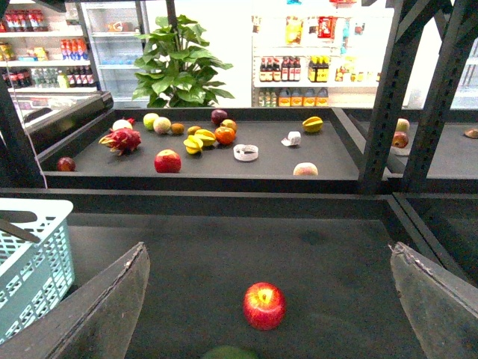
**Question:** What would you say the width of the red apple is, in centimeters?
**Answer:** 7.6 centimeters

